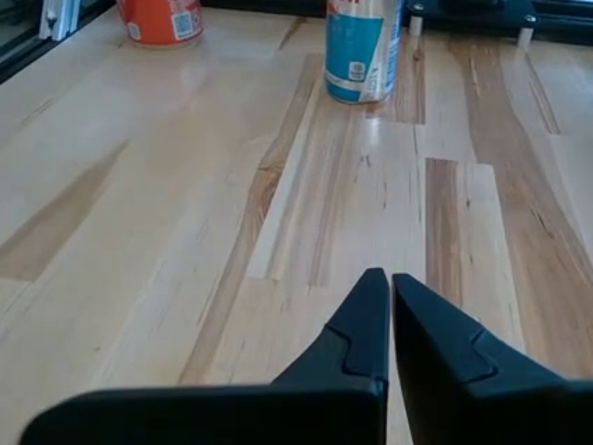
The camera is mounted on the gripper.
> If you stretched a string from the spot at pixel (241,367) straight to the spot at pixel (363,347), how long would it be in metres? A rough figure will do. Answer in JSON.
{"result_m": 0.14}
> Where along the depth axis is the spot at pixel (240,145), counting from the camera in metres? A rough figure will do. Answer in JSON.
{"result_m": 0.30}
> Depth to the spot at pixel (328,204), please. (in metres) A rough figure will do. Answer in JSON.
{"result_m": 0.26}
> From the camera's viewpoint, is the spot at pixel (177,233) closer in than the spot at pixel (241,367)? Answer in JSON.
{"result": false}
